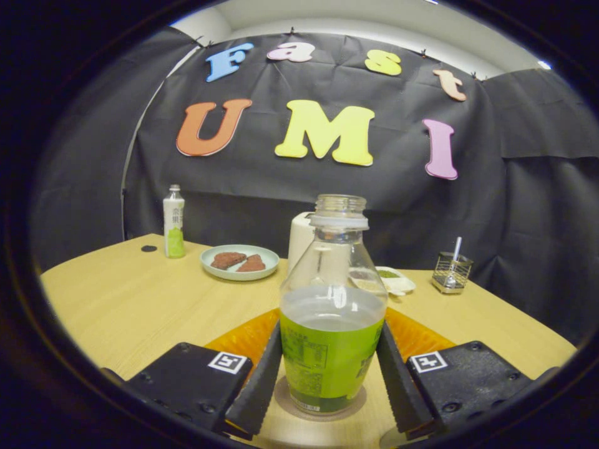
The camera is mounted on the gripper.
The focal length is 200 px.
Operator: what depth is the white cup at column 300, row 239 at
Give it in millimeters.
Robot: 369 millimeters
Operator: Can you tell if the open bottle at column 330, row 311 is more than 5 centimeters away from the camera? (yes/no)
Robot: yes
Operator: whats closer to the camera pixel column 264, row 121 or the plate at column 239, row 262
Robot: the plate at column 239, row 262
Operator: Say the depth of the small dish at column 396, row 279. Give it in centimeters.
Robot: 45.4 centimeters
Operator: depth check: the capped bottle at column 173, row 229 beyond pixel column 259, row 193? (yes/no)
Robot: no
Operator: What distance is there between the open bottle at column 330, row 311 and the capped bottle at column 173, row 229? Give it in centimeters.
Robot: 50.5 centimeters
